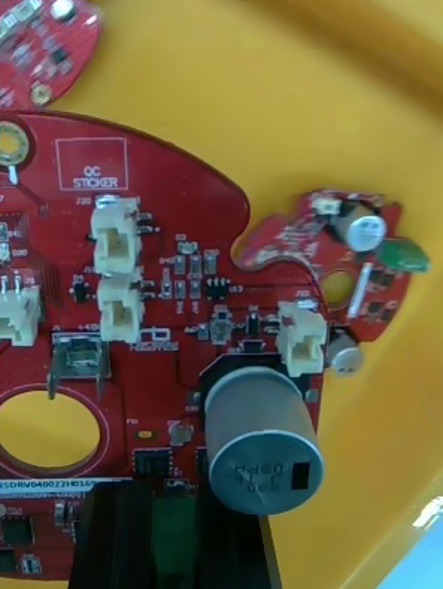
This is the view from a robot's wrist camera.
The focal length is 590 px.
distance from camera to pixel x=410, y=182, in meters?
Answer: 0.252
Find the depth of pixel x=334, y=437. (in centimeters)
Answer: 30.9
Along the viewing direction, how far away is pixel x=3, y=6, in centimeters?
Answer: 18.4
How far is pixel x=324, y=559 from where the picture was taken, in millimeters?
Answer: 286
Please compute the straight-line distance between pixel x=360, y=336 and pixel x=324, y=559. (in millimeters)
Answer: 103
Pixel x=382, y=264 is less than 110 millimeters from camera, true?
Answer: nope
